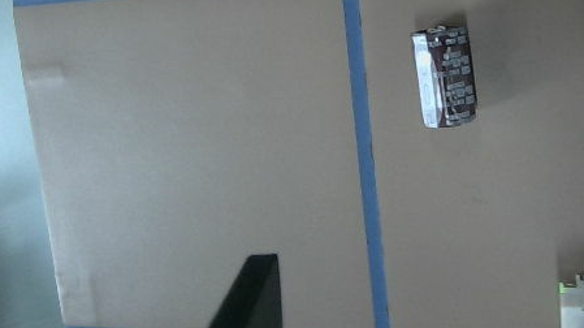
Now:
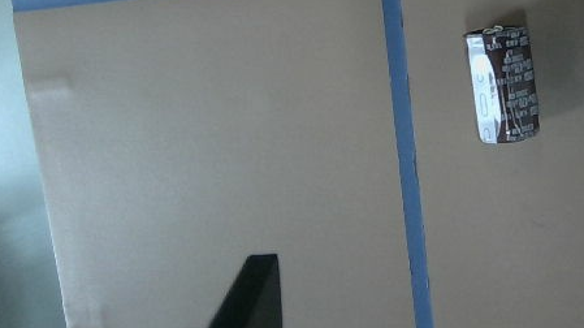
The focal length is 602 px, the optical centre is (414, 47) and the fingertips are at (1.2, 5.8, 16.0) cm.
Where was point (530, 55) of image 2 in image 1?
[468, 52]
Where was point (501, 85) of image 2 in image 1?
[441, 77]
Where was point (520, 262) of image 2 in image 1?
[461, 233]
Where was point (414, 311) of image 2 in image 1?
[370, 278]
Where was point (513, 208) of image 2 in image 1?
[454, 186]
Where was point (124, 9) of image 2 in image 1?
[114, 6]
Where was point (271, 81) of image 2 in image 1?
[245, 72]
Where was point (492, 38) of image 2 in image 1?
[434, 37]
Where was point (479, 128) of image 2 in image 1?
[423, 114]
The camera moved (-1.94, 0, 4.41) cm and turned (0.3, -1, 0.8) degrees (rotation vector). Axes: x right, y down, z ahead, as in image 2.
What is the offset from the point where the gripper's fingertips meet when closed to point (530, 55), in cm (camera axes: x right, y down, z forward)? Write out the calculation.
In image 1: (468, 52)
Lens distortion: small
Corrected for the turn = (468, 52) rotated by (-0.3, 1, -0.8) degrees = (479, 54)
Disparity in x = 479 - 530 = -51 px
Pixels from centre = 479 - 414 = 65 px
Depth = (focal length * move right - pixels from centre * move ahead) / disparity = (602 * (-1.94) - 65 * 4.41) / (-51) = (-1167.88 - 286.65) / (-51) = -1454.53 / (-51) = 28.5 cm
Right of the camera = (x - centre x) * depth / focal length = (530 - 414) * 28.5 / 602 = 5.5 cm
Down from the camera = (y - centre y) * depth / focal length = (55 - 47) * 28.5 / 602 = 0.4 cm
Offset = (right, down, depth) - fingertips = (5.5, 0.4, 28.5) - (1.2, 5.8, 16.0) = (4.3, -5.4, 12.5) cm
Would the fingertips close on that exact spot? no
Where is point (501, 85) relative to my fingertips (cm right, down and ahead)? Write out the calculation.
In image 1: (441, 77)
Lens distortion: small
Corrected for the turn = (441, 77) rotated by (-0.3, 1, -0.8) degrees = (452, 80)
Disparity in x = 452 - 501 = -49 px
Pixels from centre = 452 - 414 = 38 px
Depth = (focal length * move right - pixels from centre * move ahead) / disparity = (602 * (-1.94) - 38 * 4.41) / (-49) = (-1167.88 - 167.58) / (-49) = -1335.46 / (-49) = 27.3 cm
Right of the camera = (x - centre x) * depth / focal length = (501 - 414) * 27.3 / 602 = 3.9 cm
Down from the camera = (y - centre y) * depth / focal length = (85 - 47) * 27.3 / 602 = 1.7 cm
Offset = (right, down, depth) - fingertips = (3.9, 1.7, 27.3) - (1.2, 5.8, 16.0) = (2.7, -4.1, 11.3) cm
Would the fingertips close on that exact spot? no
